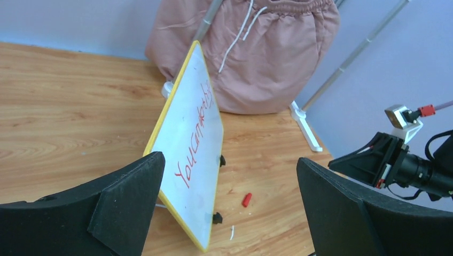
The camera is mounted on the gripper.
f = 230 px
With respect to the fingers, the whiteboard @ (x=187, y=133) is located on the left.
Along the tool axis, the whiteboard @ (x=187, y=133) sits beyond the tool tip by six inches.
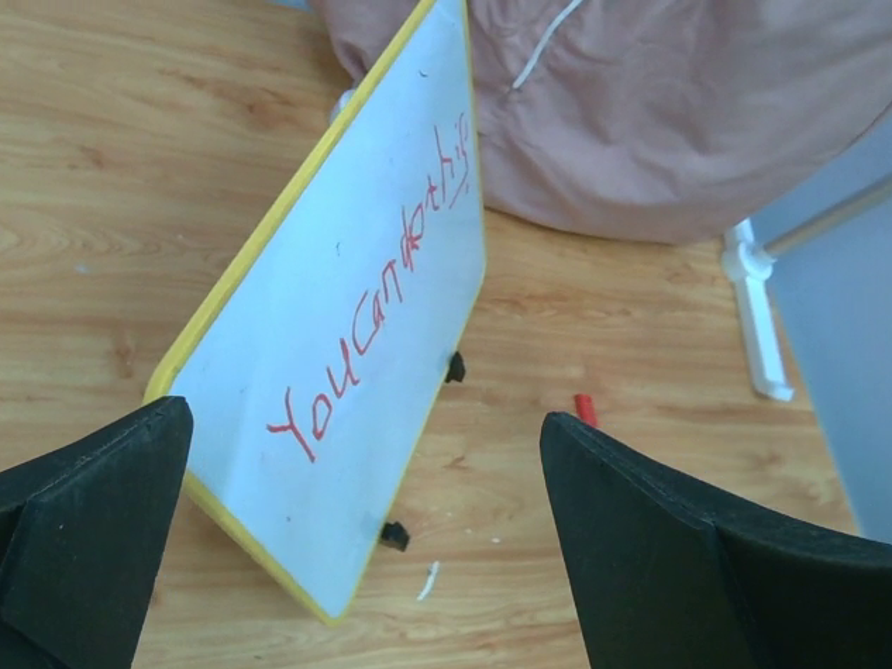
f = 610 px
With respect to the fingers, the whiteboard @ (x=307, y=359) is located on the left.
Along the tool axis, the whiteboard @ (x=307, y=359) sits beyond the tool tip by four inches.
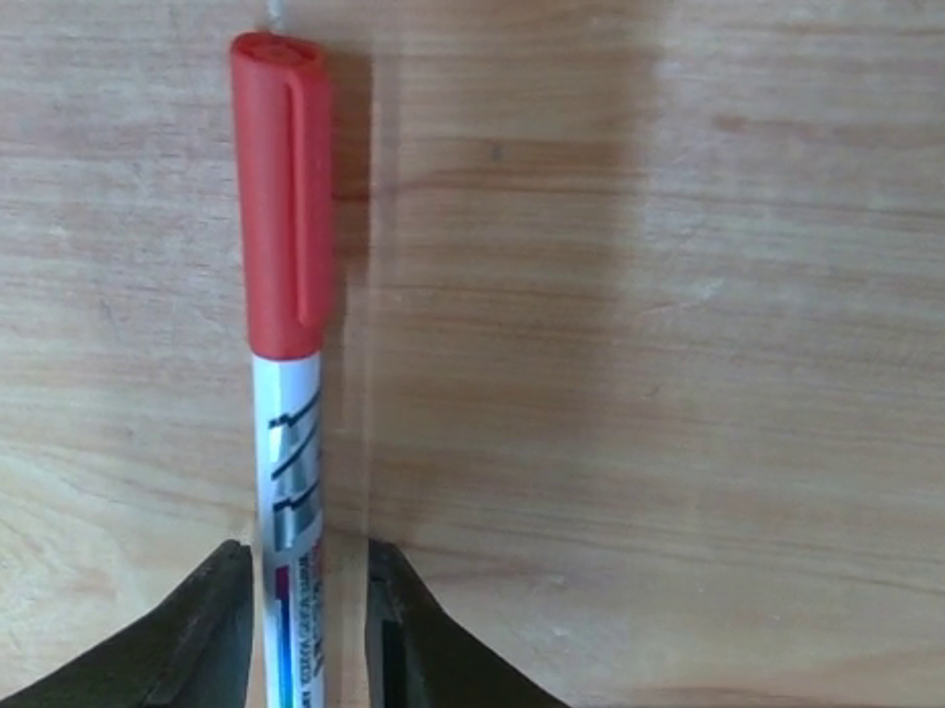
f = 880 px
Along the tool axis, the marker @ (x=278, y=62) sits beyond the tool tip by one inch.
